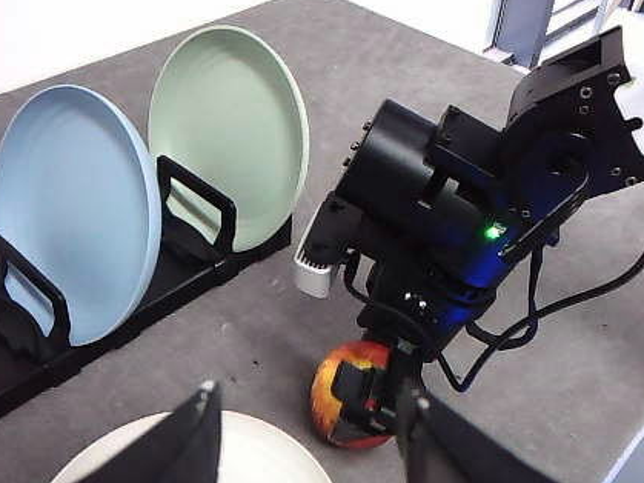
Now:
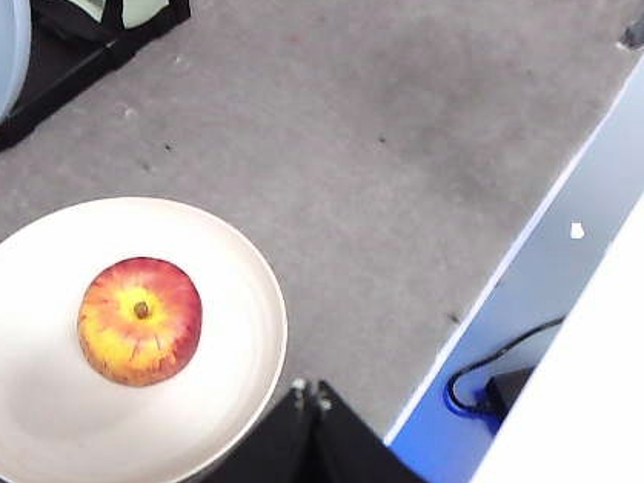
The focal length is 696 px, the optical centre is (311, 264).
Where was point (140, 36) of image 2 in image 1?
[245, 259]
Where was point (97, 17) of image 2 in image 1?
[211, 240]
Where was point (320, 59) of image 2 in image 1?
hidden
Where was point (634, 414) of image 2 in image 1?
out of view
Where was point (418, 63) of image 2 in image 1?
[497, 306]
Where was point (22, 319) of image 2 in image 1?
out of view
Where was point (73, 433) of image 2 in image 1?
out of view
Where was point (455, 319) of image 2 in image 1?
out of view
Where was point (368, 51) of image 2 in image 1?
hidden
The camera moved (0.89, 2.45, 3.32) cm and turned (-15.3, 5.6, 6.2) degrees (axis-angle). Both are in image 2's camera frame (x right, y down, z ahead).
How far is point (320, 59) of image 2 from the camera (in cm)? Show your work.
Match in image 1: hidden, so can't triangulate
Estimated depth ≈ 58.8 cm
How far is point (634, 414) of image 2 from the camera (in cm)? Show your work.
Match in image 1: out of view, so can't triangulate
Estimated depth ≈ 42.9 cm
